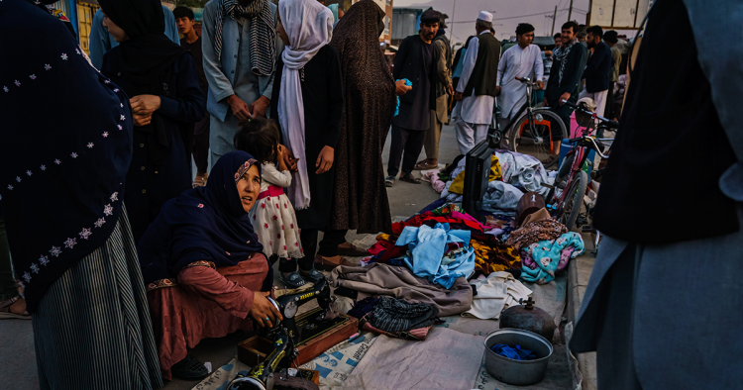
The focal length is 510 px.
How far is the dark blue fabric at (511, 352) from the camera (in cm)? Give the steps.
Endpoints: (490, 349), (537, 355)
Actual span ≈ 22.2 cm
Span in the image = sqrt((537 - 490)^2 + (355 - 349)^2) = 47 px
Distance from the camera = focal length * actual span / span in the image = 510 * 22.2 / 47 = 240.9 cm
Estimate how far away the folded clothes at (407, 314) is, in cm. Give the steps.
Endpoints: (371, 311), (434, 321)
Actual span ≈ 35.9 cm
Span in the image = sqrt((434 - 371)^2 + (321 - 311)^2) = 64 px
Distance from the camera = focal length * actual span / span in the image = 510 * 35.9 / 64 = 286.1 cm
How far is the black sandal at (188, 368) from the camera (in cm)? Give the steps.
Endpoints: (171, 371), (210, 372)
Actual span ≈ 18.1 cm
Span in the image = sqrt((210 - 171)^2 + (372 - 371)^2) = 39 px
Distance from the camera = focal length * actual span / span in the image = 510 * 18.1 / 39 = 236.7 cm
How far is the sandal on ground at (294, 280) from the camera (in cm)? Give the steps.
Endpoints: (281, 281), (305, 280)
Actual span ≈ 15.8 cm
Span in the image = sqrt((305 - 281)^2 + (281 - 280)^2) = 24 px
Distance from the camera = focal length * actual span / span in the image = 510 * 15.8 / 24 = 335.8 cm
